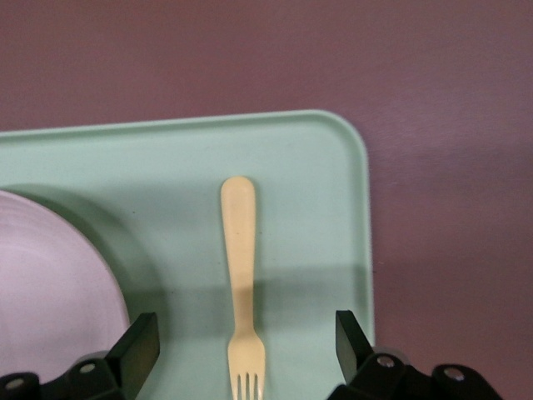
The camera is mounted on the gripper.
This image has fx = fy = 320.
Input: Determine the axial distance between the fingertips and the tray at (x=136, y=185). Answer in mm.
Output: 62mm.
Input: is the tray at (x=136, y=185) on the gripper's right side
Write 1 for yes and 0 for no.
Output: 0
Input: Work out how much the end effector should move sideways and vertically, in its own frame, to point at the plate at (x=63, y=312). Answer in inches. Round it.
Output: 5in to the left, then 1in down.
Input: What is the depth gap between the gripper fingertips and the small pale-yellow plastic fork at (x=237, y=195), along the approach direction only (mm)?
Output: 52mm.
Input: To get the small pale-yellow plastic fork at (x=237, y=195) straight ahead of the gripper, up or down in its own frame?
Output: Up.
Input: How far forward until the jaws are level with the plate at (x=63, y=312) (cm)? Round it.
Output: 6cm.
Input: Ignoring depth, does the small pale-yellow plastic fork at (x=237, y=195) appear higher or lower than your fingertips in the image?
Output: Higher.
